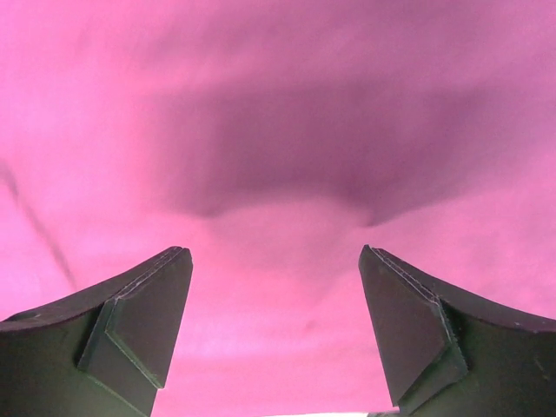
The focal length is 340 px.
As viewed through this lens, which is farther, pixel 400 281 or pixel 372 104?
pixel 372 104

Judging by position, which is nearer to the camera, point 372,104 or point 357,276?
point 372,104

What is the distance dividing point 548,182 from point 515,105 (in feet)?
0.160

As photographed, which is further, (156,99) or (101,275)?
(101,275)

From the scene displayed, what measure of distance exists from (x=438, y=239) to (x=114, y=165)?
0.162m

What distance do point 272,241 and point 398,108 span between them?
8.6 cm

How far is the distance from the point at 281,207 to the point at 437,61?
0.087 m

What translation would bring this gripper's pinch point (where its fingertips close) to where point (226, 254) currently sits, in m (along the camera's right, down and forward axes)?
(-0.023, 0.006, 0.031)

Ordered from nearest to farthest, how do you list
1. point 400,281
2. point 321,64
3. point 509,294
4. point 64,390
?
point 64,390 < point 400,281 < point 321,64 < point 509,294

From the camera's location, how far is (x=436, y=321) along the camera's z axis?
81 mm

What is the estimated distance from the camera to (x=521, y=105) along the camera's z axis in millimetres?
137

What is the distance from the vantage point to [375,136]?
143 millimetres

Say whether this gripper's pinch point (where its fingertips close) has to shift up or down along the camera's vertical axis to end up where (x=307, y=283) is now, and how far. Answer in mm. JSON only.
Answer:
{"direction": "down", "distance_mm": 25}

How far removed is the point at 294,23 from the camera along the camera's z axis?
0.117 metres

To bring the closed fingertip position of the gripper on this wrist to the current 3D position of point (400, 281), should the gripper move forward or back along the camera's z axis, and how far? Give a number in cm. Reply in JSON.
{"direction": "back", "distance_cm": 4.5}

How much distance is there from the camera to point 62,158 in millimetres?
145

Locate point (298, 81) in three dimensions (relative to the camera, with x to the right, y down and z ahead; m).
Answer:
(0.008, -0.048, 0.129)

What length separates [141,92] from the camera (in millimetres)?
129

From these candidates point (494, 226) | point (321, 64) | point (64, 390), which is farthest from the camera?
point (494, 226)

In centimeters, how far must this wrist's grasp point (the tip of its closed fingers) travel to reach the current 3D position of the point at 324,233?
3.7

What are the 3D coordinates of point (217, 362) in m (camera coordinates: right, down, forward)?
(-0.041, 0.109, 0.240)

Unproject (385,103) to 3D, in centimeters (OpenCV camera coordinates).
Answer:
(4.3, -4.1, 13.5)

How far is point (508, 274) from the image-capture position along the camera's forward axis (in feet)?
0.642

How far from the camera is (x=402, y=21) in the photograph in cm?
11.8

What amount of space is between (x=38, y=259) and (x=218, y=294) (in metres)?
0.097

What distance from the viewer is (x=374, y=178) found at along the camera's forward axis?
15.5cm

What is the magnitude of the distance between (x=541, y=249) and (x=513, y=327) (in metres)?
0.161
